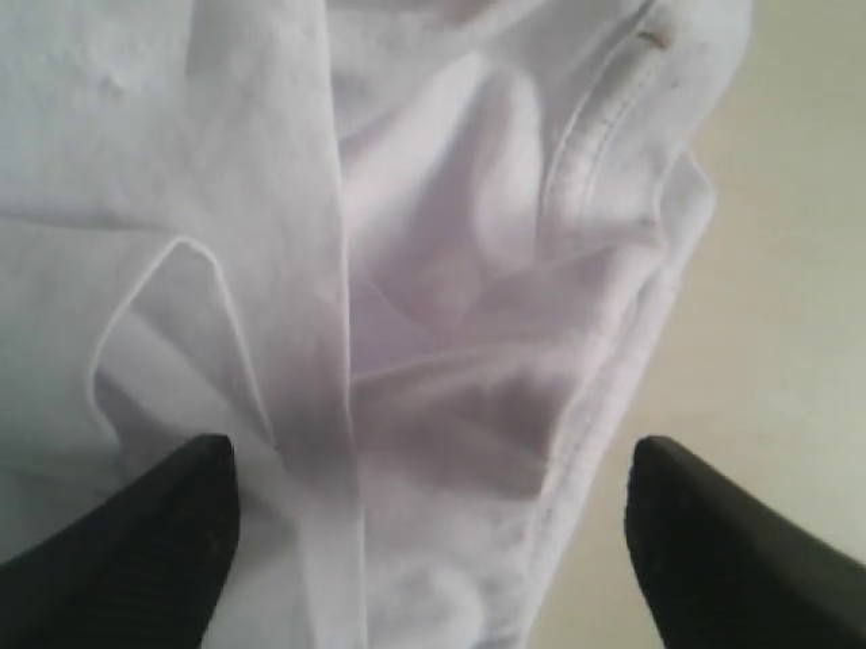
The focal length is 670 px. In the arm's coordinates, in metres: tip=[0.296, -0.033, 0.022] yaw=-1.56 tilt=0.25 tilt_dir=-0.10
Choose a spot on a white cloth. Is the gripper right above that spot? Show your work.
White cloth: at (462, 179)
Where the gripper would land: (424, 443)
Error right in the picture ≈ 0.007 m
Error up in the picture ≈ 0.054 m
Picture right, in the arm's axes = (cos(yaw), sin(yaw)) = (cos(-1.56), sin(-1.56)) = (0.011, -1.000)
Picture up, in the arm's axes = (-sin(yaw), cos(yaw)) = (1.000, 0.011)
Move = error right * picture right + error up * picture up = 0.007 * (0.011, -1.000) + 0.054 * (1.000, 0.011) = (0.054, -0.006) m
New position = tip + move = (0.296, -0.033) + (0.054, -0.006) = (0.350, -0.039) m
Distance to move = sqrt(0.054^2 + (-0.006)^2) = 0.054 m
Lined up (within 0.02 m)? 0.054 >= 0.02, so no
